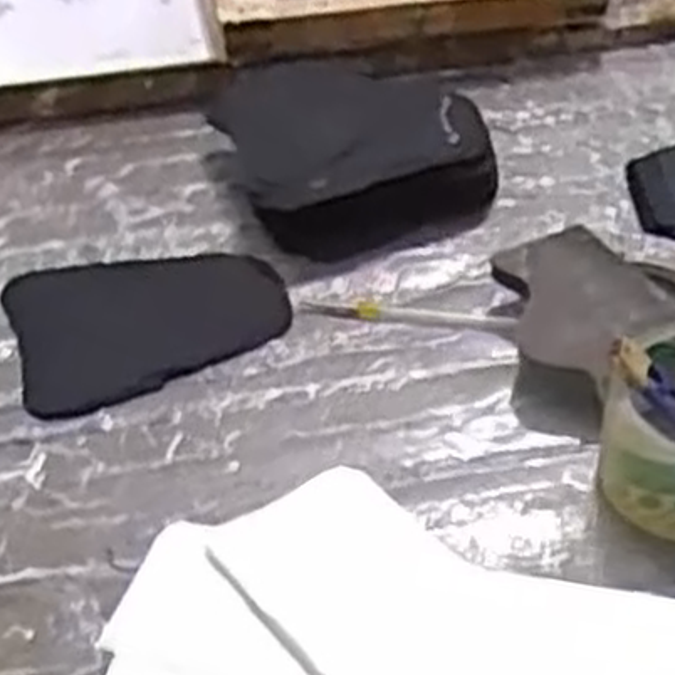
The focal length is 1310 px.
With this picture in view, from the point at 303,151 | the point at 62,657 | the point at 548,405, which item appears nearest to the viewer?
the point at 62,657

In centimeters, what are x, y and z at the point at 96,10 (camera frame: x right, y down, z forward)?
(-16.1, -22.0, 89.8)

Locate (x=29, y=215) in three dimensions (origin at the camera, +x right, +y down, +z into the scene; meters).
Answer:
(-0.182, -0.073, 0.803)

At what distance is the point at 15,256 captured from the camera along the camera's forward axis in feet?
2.544

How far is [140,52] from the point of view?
865mm

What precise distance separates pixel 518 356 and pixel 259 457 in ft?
0.483

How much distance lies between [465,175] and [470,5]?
0.150 m

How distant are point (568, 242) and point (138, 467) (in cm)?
26.7

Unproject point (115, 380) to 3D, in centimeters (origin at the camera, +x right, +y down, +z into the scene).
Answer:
(-11.8, 2.3, 72.1)

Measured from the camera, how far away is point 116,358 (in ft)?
2.383

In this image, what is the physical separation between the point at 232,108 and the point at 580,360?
0.961ft

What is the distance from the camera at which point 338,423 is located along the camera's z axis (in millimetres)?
689

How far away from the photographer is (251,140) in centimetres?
81.9

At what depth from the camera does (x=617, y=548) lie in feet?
2.055

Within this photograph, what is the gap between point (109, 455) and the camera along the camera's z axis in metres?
0.677

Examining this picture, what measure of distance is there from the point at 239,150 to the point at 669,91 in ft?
0.958

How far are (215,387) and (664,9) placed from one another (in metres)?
0.460

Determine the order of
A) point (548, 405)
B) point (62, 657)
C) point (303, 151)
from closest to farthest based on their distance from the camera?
1. point (62, 657)
2. point (548, 405)
3. point (303, 151)

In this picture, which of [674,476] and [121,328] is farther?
[121,328]

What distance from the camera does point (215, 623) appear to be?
1.928 ft

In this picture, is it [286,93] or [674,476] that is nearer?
[674,476]

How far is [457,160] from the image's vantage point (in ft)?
2.554

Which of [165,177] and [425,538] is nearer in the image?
[425,538]
